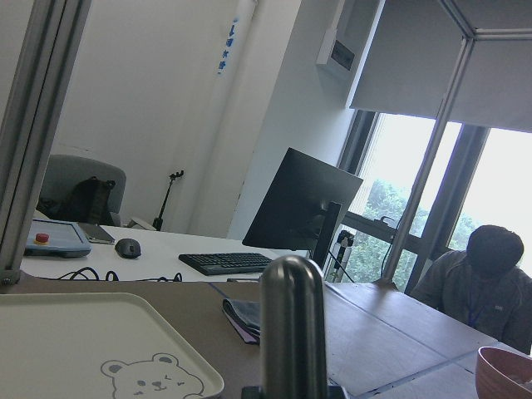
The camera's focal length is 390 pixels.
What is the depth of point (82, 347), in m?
0.474
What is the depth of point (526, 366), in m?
0.685
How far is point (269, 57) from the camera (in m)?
2.505
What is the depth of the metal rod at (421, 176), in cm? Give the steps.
Real size: about 88.7 cm
Opposite edges: (386, 280), (469, 38)
Size in pixels = sqrt((469 - 386)^2 + (280 - 38)^2) = 256 px
Depth = focal length * real size / size in pixels = 390 * 88.7 / 256 = 135.1 cm
